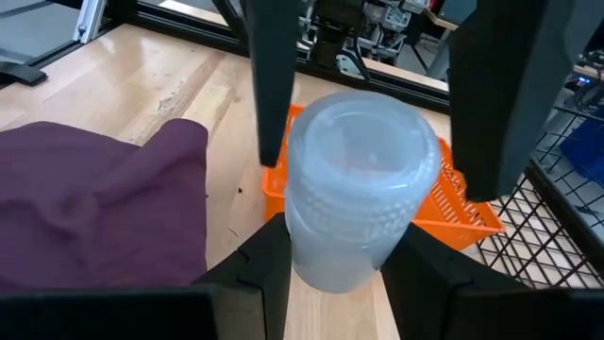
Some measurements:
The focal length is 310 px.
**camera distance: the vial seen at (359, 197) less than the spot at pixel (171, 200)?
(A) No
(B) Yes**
(B)

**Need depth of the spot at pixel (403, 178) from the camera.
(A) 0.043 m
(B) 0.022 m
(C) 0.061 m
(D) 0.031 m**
(C)

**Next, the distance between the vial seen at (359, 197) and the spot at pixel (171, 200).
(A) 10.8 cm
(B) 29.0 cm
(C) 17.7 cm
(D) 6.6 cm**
(C)

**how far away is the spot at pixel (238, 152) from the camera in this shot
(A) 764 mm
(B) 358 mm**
(B)

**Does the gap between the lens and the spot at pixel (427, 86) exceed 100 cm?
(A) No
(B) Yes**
(A)

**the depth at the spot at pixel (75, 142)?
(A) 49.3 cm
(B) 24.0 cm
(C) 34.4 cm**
(B)

